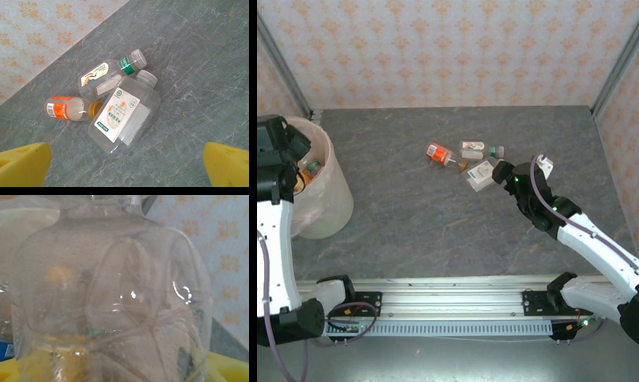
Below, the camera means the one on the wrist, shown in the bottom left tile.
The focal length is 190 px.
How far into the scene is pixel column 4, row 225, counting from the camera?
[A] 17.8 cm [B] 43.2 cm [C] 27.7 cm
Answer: A
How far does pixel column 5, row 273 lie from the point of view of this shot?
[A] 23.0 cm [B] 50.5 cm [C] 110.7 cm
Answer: A
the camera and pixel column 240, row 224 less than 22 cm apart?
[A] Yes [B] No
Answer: B
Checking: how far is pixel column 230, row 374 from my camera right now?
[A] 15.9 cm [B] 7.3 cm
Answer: B
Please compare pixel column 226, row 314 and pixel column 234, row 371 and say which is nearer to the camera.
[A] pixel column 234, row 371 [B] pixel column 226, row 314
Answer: A
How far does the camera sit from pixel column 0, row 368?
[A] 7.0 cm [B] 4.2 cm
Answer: A
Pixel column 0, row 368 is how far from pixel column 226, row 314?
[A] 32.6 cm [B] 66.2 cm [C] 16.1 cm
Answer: B
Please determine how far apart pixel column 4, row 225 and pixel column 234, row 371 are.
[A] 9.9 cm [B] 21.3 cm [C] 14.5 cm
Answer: B
